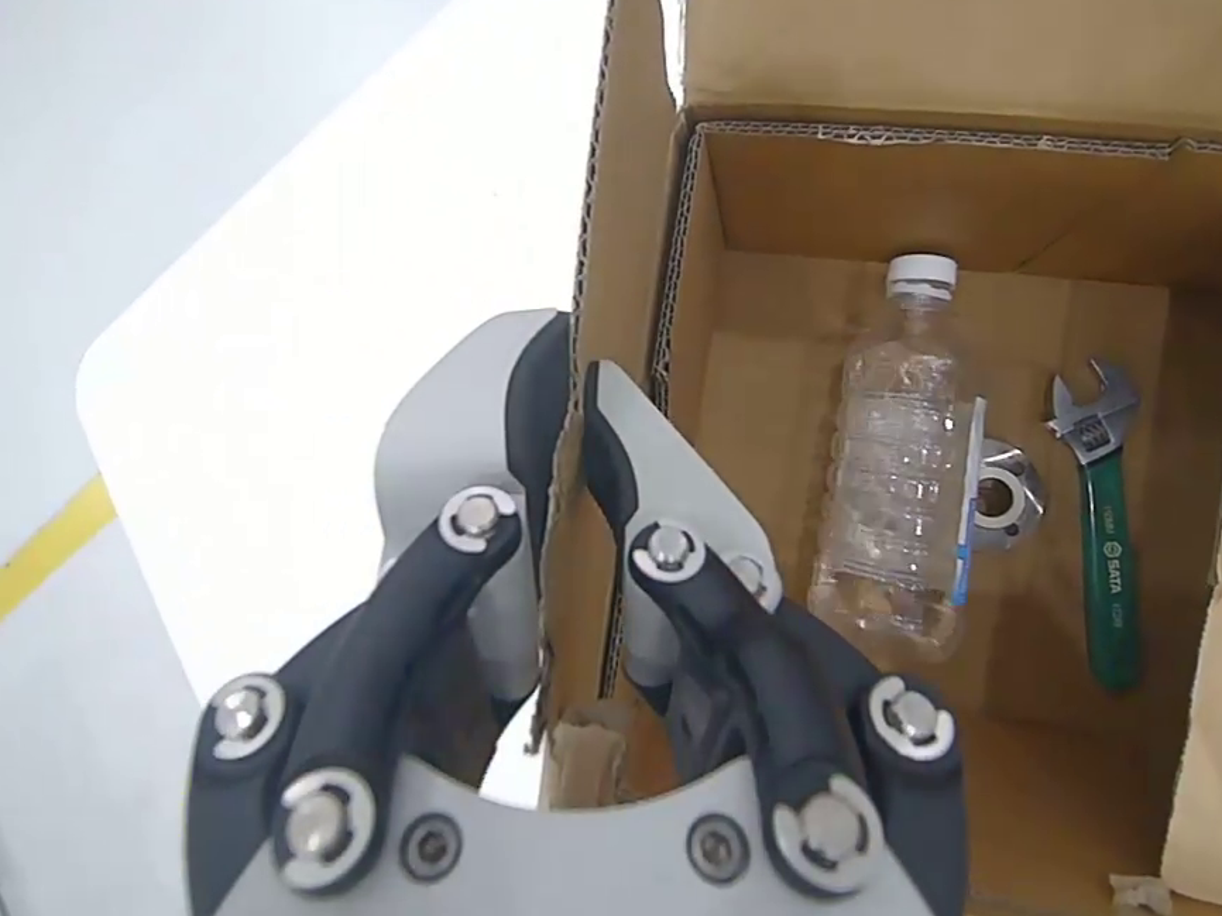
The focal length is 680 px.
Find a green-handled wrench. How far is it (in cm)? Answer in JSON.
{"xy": [1105, 555], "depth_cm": 27.2}
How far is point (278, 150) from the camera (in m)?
1.293
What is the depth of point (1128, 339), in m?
0.274
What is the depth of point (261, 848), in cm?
6.1
